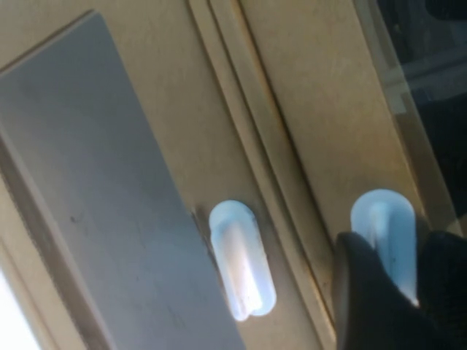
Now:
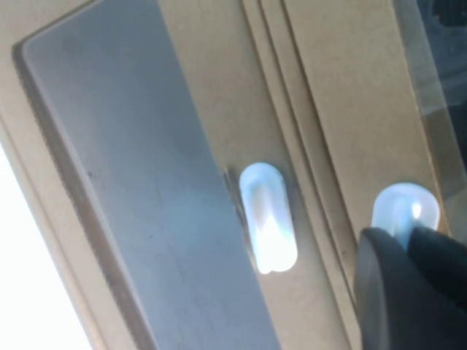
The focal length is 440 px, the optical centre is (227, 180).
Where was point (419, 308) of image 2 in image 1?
on the gripper
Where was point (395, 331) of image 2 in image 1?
on the gripper
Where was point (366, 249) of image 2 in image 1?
on the gripper
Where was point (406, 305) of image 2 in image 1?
on the gripper
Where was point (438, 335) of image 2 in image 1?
on the gripper
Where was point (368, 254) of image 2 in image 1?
on the gripper
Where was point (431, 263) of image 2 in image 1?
on the gripper
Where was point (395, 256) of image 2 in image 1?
on the gripper
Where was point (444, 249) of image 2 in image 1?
on the gripper
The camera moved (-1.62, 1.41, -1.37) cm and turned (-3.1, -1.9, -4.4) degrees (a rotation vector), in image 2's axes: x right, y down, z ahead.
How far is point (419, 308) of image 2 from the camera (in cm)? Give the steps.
In image 1: it moves with the camera, so can't triangulate
Depth ≈ 7.7 cm
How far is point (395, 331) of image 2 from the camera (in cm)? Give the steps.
In image 1: it moves with the camera, so can't triangulate
Depth ≈ 6.9 cm
